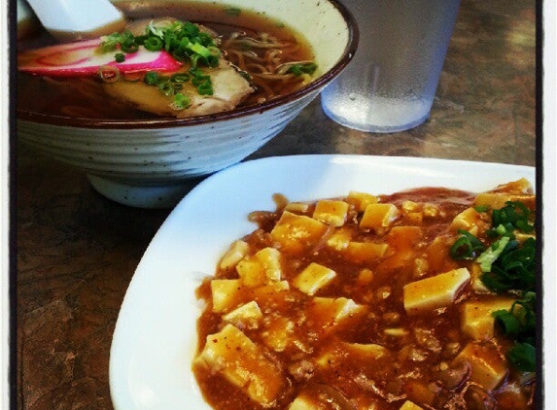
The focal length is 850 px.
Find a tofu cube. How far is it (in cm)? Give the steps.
Location: (242, 364)
Endpoints: (207, 336), (279, 393)
Size in pixels = √((279 - 207)² + (393 - 336)²) = 92 px
Physical size ≈ 3.4 cm
Depth = focal length × physical size / size in pixels = 850 × 3.4 / 92 = 31.4 cm
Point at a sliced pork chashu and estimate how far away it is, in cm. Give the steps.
Location: (198, 104)
Endpoints: (105, 83), (253, 90)
Size in pixels = √((253 - 105)² + (90 - 83)²) = 148 px
Physical size ≈ 7.3 cm
Depth = focal length × physical size / size in pixels = 850 × 7.3 / 148 = 41.9 cm
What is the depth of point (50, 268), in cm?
38.1
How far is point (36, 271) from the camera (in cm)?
37.9
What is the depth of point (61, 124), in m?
0.33
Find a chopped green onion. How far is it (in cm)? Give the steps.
Location: (492, 254)
Endpoints: (480, 267), (507, 236)
Size in pixels = √((507 - 480)² + (267 - 236)²) = 41 px
Physical size ≈ 1.6 cm
Depth = focal length × physical size / size in pixels = 850 × 1.6 / 41 = 33.2 cm
